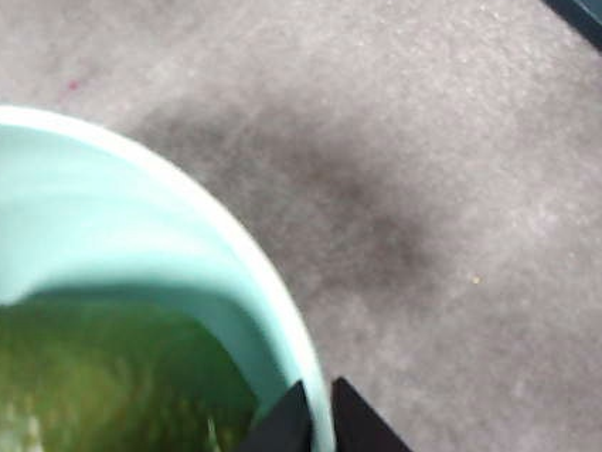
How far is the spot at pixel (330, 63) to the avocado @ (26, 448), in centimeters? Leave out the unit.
10.2

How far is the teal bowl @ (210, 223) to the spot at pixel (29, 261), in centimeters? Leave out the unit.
6.5

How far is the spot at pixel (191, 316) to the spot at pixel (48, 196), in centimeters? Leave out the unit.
4.0

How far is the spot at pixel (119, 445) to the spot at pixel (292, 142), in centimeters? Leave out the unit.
7.7

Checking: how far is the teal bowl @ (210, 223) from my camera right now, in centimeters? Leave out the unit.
10.1

